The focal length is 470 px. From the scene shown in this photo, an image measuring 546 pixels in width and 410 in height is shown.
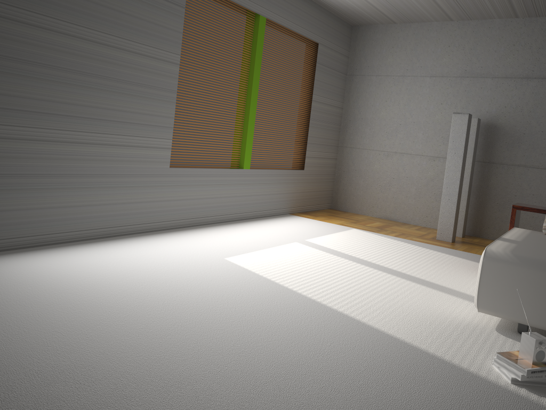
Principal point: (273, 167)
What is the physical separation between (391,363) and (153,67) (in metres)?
3.42

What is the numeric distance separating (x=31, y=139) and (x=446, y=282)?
3.66 metres

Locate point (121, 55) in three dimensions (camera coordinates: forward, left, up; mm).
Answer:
(4267, 1368, 1013)

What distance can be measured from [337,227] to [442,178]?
78.5 inches

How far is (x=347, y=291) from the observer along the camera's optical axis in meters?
3.56

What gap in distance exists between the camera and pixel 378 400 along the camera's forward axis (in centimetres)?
205

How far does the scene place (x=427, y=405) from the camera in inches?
81.0

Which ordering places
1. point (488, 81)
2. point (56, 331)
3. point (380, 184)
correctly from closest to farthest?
point (56, 331), point (488, 81), point (380, 184)

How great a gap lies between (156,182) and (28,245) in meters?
1.37

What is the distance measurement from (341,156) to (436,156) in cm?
159

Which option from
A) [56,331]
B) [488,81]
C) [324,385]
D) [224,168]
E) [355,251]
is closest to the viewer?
[324,385]

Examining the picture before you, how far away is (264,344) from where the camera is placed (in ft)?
8.15

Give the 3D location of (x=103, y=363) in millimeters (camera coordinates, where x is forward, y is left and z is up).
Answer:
(2109, 757, -876)

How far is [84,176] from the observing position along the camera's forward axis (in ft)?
13.5

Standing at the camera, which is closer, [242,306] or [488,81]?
[242,306]

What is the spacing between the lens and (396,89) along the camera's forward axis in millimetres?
7556

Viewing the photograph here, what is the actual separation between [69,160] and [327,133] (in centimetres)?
460

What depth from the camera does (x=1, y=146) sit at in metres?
3.50

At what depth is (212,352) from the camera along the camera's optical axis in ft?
7.66

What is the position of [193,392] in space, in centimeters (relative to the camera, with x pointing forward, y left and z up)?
(196, 33, -93)

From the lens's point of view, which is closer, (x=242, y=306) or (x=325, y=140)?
(x=242, y=306)

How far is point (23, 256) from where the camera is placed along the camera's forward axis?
11.6 ft

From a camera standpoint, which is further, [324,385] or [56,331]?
[56,331]
